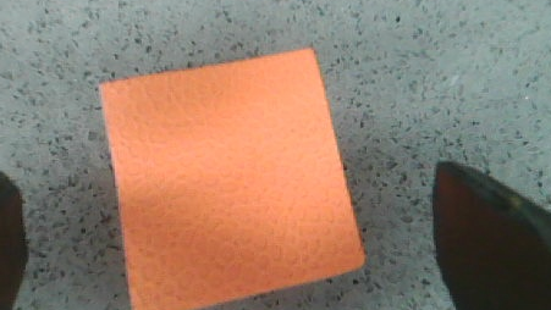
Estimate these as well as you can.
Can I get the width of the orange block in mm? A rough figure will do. Approx. 56 millimeters
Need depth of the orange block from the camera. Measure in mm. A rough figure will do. Approx. 147 millimeters
